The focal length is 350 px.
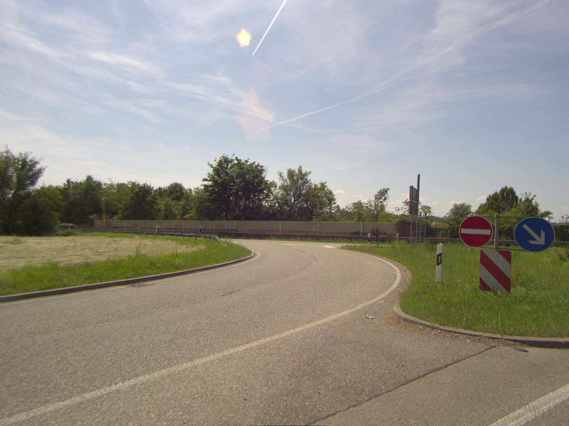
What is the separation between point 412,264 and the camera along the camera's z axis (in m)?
11.8

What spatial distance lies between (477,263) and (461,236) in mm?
561

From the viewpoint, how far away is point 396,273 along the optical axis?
1064 cm

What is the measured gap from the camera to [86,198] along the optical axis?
67.4m

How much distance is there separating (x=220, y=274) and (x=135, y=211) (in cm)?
5552

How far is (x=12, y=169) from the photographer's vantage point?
3268 centimetres

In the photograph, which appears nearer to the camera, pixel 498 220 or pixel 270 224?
pixel 498 220

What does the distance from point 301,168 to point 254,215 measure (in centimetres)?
984

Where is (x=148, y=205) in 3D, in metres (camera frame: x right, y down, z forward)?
(-23.85, -1.36, 61.91)

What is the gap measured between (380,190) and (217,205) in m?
21.5

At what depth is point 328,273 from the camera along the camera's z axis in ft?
34.2

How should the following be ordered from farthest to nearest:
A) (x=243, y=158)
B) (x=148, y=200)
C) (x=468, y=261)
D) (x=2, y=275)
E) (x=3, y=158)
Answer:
(x=148, y=200)
(x=243, y=158)
(x=3, y=158)
(x=468, y=261)
(x=2, y=275)

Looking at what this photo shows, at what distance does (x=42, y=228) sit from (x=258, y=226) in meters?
22.1

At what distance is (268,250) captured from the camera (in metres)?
18.7

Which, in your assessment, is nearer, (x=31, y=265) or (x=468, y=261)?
(x=31, y=265)

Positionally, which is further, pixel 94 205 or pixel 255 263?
pixel 94 205

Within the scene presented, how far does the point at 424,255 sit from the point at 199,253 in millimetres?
9230

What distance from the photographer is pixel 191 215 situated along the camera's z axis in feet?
170

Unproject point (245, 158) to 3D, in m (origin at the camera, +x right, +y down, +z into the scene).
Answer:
(-5.41, -7.24, 48.74)

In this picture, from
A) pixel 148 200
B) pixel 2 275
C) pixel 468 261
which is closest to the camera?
pixel 2 275

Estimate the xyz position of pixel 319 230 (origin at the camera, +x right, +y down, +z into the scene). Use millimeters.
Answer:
(3993, 1910, 39542)

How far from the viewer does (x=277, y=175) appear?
4982 centimetres

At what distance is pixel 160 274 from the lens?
31.1ft
